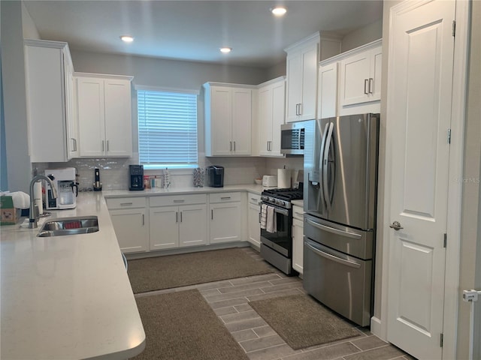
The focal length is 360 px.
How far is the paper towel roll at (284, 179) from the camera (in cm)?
493.8
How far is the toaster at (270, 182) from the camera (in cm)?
532.0
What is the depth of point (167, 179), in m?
5.35
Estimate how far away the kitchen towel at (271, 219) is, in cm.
425.4
